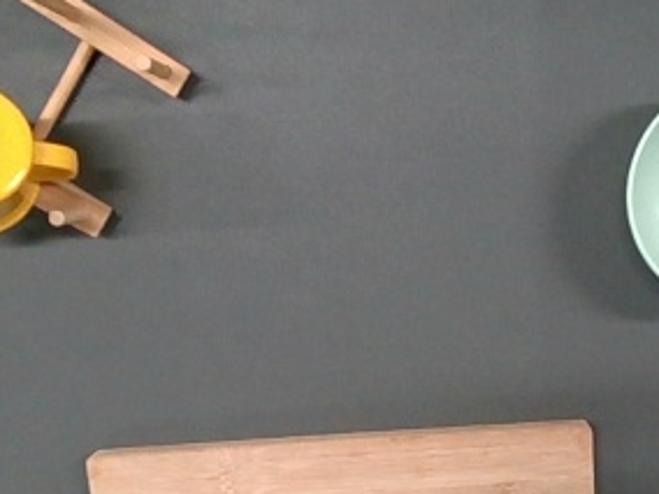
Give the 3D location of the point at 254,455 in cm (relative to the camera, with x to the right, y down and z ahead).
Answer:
(-4.8, 13.6, 58.3)

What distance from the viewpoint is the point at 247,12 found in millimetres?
574

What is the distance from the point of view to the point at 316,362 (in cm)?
58.7

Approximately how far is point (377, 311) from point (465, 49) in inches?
6.78

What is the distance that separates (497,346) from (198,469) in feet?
0.69

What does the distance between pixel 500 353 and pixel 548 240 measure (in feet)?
0.26

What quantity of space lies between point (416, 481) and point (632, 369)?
159 millimetres

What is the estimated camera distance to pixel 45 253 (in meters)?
0.60

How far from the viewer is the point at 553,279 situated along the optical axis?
56.7cm

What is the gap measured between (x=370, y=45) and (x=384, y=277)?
14.3 centimetres

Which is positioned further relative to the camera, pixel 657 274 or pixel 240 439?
pixel 240 439

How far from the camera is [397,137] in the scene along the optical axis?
0.57 metres

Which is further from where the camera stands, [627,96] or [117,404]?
[117,404]

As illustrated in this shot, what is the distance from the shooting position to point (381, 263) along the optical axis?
57.8 cm

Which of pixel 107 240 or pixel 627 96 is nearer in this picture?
pixel 627 96

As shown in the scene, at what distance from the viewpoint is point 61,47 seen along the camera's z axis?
0.59 meters

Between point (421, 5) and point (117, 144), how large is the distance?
20.8 centimetres

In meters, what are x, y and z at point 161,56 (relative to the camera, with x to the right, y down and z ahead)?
(-0.098, -0.111, 0.560)

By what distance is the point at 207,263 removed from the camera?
0.59 m

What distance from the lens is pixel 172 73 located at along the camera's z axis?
0.56 metres

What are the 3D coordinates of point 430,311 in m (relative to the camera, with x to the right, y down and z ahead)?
(0.066, 0.042, 0.577)
